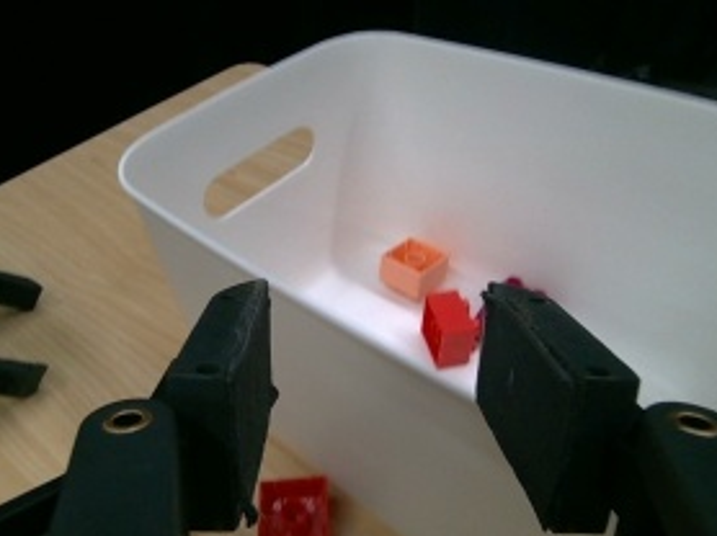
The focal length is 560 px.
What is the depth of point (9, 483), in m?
0.302
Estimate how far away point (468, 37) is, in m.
1.465
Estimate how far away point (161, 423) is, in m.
0.069
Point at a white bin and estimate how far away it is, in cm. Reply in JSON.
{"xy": [679, 210], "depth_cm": 25.4}
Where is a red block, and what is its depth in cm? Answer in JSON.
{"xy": [297, 521], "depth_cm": 25.9}
